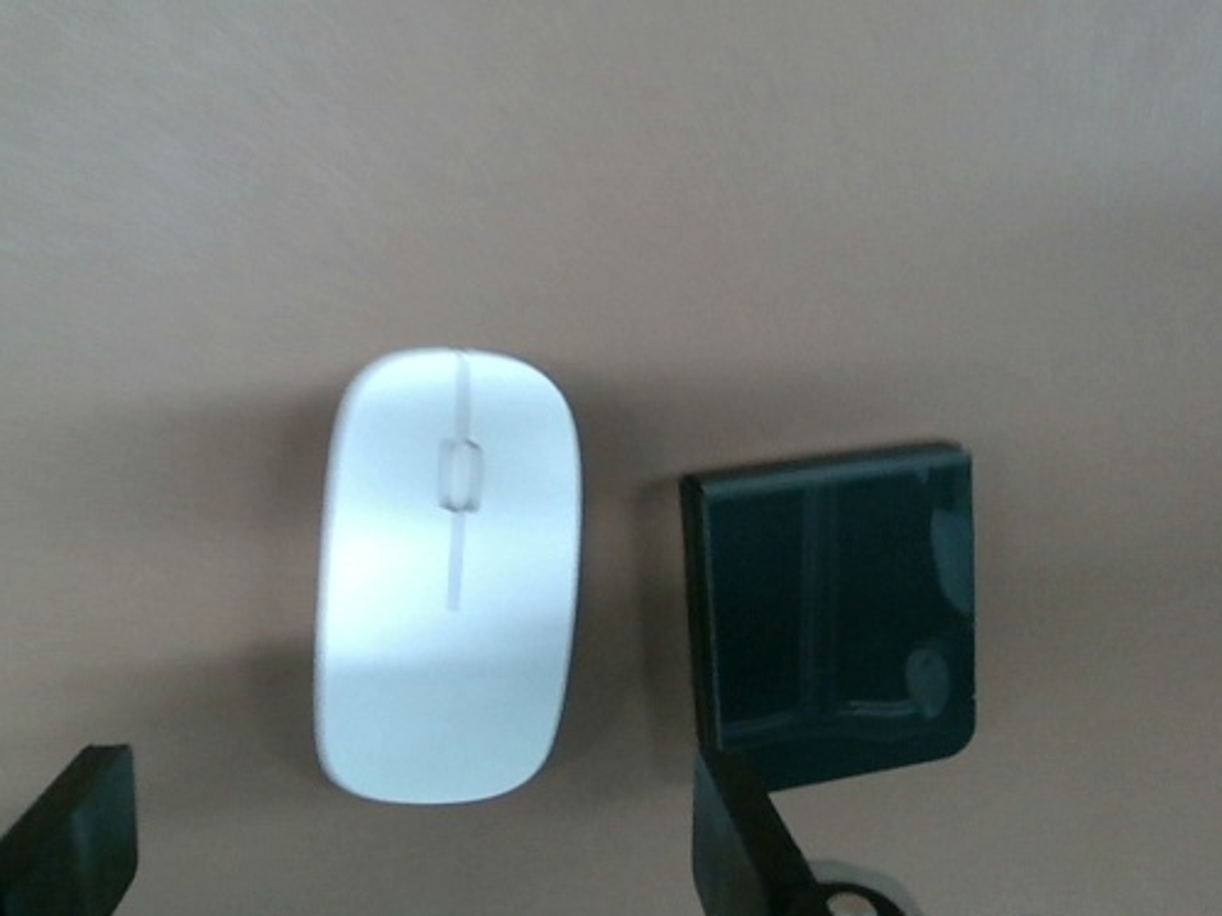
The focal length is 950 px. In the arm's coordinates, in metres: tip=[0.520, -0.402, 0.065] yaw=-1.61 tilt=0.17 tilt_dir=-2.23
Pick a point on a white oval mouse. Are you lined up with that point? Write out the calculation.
White oval mouse: at (449, 579)
Where the gripper would land: (397, 638)
Gap right in the picture: about 0.012 m
Gap up in the picture: about 0.013 m
Picture right, in the arm's axes = (cos(yaw), sin(yaw)) = (cos(-1.61), sin(-1.61)) = (-0.039, -0.999)
Picture up, in the arm's axes = (-sin(yaw), cos(yaw)) = (0.999, -0.039)
Move = gap right * picture right + gap up * picture up = 0.012 * (-0.039, -0.999) + 0.013 * (0.999, -0.039) = (0.013, -0.012) m
Goal = tip + move = (0.520, -0.402) + (0.013, -0.012) = (0.533, -0.414) m
Length of the move = sqrt(0.013^2 + (-0.012)^2) = 0.018 m
Lined up (within 0.02 m)? 0.018 < 0.02, so yes
